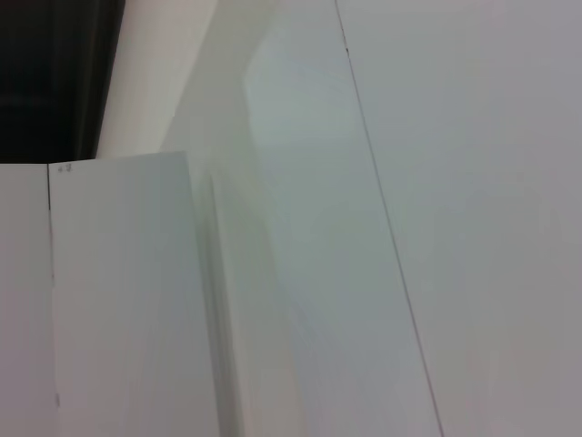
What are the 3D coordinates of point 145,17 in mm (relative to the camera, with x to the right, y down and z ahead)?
(-592, -790, 2165)

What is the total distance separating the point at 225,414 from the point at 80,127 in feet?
10.875

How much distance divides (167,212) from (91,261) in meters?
0.230

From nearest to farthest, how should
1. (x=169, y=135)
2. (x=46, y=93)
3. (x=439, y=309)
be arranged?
1. (x=439, y=309)
2. (x=169, y=135)
3. (x=46, y=93)

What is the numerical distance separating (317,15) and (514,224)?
0.483m

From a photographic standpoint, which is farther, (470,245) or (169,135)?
(169,135)

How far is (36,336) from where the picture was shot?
53.93 inches

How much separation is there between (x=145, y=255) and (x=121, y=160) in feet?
0.939

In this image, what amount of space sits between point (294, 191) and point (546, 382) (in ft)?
1.749

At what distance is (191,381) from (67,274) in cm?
42.3

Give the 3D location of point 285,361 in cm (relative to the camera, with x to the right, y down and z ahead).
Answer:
(-2.2, 25.7, 100.2)

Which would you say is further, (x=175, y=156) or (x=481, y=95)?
(x=175, y=156)

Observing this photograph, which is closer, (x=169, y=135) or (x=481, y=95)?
(x=481, y=95)

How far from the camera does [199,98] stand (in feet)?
4.822

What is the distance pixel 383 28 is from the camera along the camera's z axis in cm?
70.0

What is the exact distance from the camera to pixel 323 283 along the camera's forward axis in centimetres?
85.7

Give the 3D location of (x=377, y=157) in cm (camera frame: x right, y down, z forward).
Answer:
(10.5, -8.3, 71.7)

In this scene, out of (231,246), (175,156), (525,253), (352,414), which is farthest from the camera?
(175,156)

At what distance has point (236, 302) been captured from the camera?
1248mm

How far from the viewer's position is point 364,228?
29.51 inches

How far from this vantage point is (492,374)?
1.827 ft

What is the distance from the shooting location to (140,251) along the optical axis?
1450 millimetres

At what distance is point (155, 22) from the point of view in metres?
1.980
